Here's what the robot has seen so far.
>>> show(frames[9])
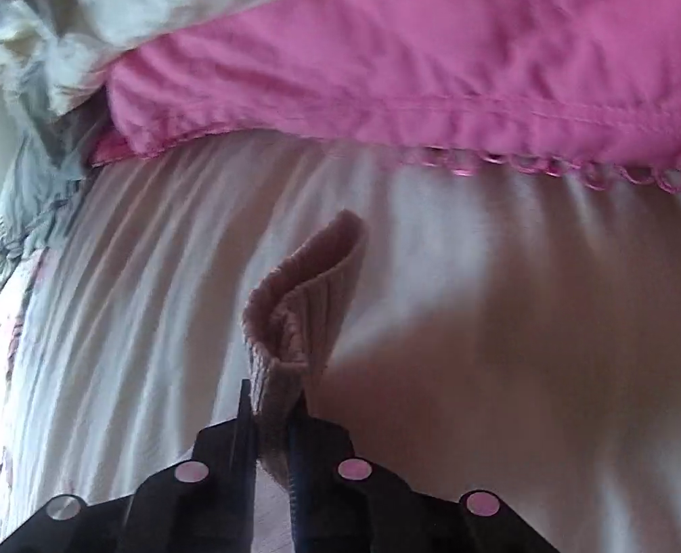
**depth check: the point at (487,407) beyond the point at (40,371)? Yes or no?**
no

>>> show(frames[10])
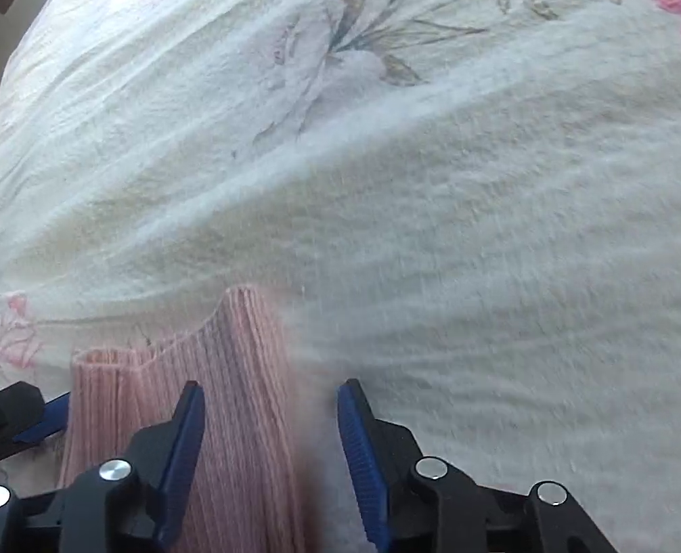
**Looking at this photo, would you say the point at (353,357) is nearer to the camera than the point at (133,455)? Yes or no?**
no

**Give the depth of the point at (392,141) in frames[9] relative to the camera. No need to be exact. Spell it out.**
twenty-one centimetres

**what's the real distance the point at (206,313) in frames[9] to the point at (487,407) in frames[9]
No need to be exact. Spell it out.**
twenty centimetres

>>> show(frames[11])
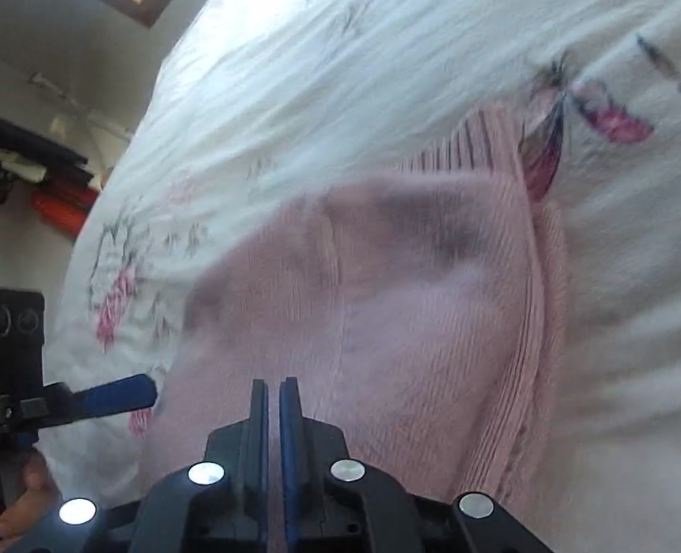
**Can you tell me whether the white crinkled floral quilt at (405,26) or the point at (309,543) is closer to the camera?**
the point at (309,543)

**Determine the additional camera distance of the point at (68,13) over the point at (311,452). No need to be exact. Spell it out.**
one hundred fifty-two centimetres

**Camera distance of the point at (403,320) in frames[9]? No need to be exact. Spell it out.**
nineteen centimetres

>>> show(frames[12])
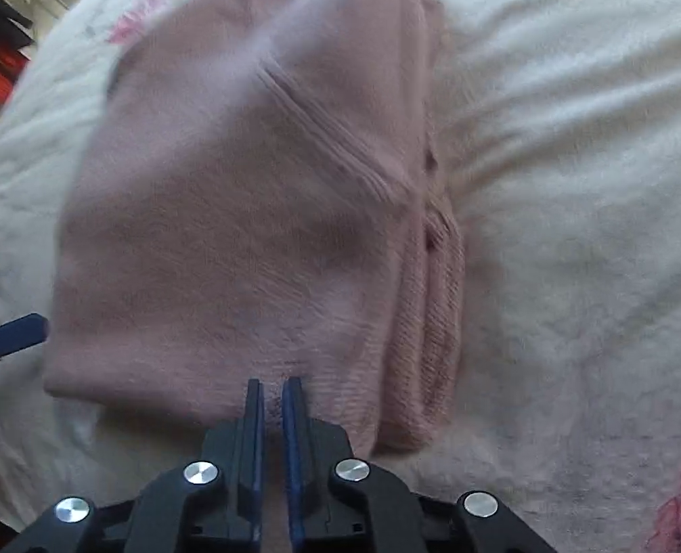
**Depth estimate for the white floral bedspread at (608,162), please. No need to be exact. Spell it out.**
thirteen centimetres

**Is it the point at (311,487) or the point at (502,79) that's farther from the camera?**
the point at (502,79)

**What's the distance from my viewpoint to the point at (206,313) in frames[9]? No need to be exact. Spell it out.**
twenty-eight centimetres

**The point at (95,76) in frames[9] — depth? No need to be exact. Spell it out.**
thirty-three centimetres

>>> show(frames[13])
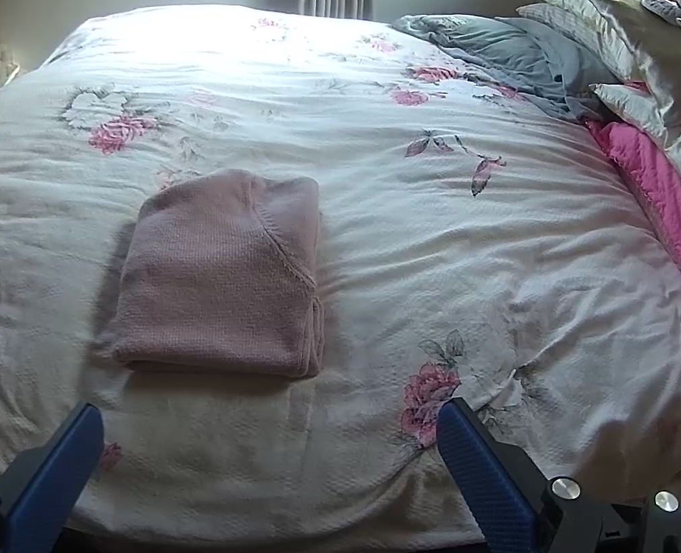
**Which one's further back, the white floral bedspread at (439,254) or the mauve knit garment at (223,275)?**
the white floral bedspread

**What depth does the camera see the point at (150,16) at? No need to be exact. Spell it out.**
one hundred ten centimetres

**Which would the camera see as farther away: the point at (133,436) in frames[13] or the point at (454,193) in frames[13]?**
the point at (454,193) in frames[13]

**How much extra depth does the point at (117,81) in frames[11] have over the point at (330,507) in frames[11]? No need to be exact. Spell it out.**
two hundred five centimetres

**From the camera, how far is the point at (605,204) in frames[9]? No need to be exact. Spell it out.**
fourteen centimetres

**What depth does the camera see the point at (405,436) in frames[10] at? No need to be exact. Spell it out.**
nine centimetres

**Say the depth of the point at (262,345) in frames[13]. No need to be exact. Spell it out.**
forty centimetres

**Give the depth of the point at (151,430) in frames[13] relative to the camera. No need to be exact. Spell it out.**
thirty-six centimetres

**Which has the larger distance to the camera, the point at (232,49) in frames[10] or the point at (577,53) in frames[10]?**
the point at (232,49) in frames[10]

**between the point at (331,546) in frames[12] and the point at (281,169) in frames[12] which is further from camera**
the point at (281,169) in frames[12]

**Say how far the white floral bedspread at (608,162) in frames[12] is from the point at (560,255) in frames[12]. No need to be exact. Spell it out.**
four centimetres

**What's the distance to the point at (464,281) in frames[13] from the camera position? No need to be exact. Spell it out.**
fifty centimetres

